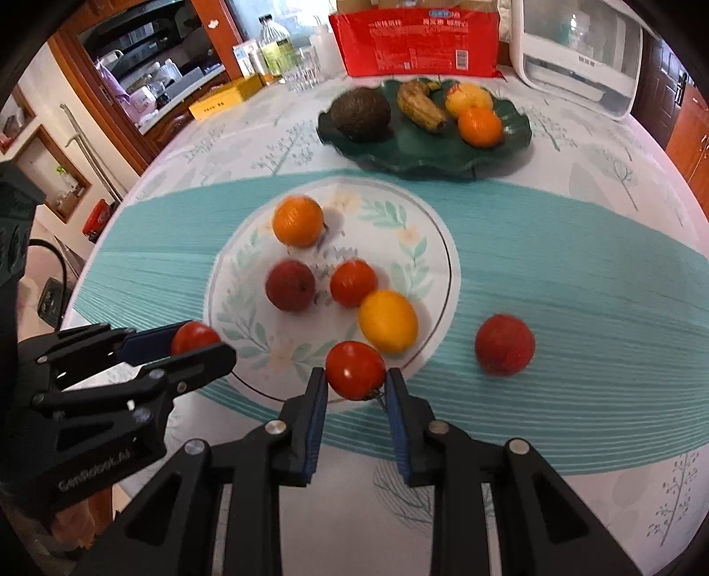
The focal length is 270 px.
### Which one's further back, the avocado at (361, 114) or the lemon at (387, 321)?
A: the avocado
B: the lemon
A

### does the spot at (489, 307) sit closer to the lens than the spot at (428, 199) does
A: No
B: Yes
B

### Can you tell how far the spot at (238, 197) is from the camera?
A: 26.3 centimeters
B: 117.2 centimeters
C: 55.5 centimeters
A

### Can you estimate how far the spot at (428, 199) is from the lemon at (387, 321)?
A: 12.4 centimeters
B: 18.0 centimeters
A

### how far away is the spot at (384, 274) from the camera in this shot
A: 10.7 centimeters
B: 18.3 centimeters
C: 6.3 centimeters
B

